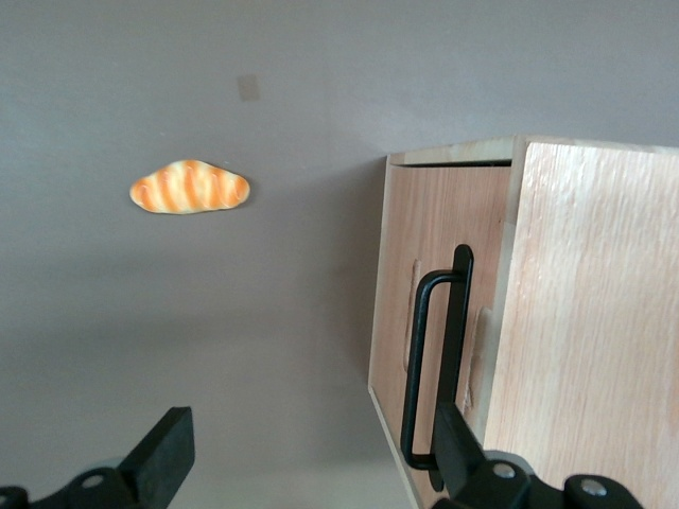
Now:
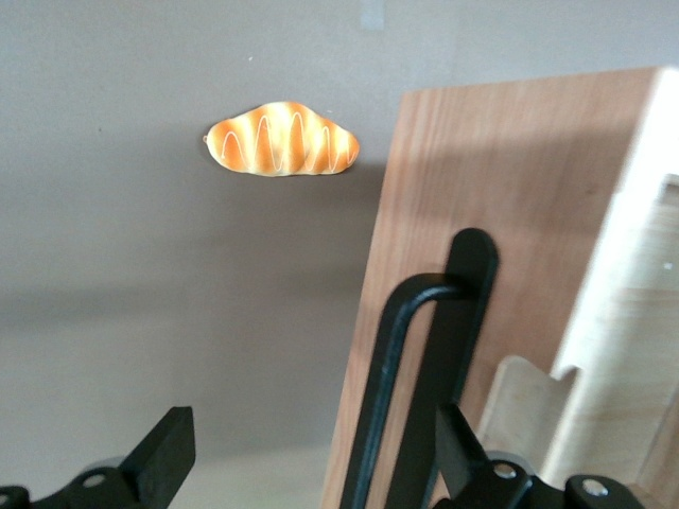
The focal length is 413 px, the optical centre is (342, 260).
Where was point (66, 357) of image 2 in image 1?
[56, 351]
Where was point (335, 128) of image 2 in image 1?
[224, 175]
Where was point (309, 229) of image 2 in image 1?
[223, 252]
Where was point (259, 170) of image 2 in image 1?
[168, 209]
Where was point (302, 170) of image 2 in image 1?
[202, 207]
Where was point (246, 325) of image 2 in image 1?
[183, 329]
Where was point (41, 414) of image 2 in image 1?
[42, 393]
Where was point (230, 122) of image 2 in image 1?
[144, 178]
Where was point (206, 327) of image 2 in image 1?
[152, 330]
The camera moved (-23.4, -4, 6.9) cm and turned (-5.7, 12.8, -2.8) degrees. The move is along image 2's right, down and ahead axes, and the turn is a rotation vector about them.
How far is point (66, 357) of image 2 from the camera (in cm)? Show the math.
Match in image 1: (56, 351)
Lens distortion: small
Corrected for the turn = (56, 351) rotated by (5.7, -12.8, 2.8) degrees = (-106, 304)
Shift in x = -106 - 66 = -172 px
Pixels from centre = -106 - 342 = -448 px
Depth = (focal length × move right - pixels from centre × move ahead) / shift = (413 × (-23.4) - (-448) × 6.9) / (-172) = (-9664.2 - (-3091.2)) / (-172) = -6573 / (-172) = 38.2 cm
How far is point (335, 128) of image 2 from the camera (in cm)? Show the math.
Match in image 1: (224, 175)
Lens distortion: small
Corrected for the turn = (224, 175) rotated by (5.7, -12.8, 2.8) degrees = (116, 111)
Shift in x = 116 - 335 = -219 px
Pixels from centre = 116 - 342 = -226 px
Depth = (focal length × move right - pixels from centre × move ahead) / shift = (413 × (-23.4) - (-226) × 6.9) / (-219) = (-9664.2 - (-1559.4)) / (-219) = -8104.8 / (-219) = 37.0 cm
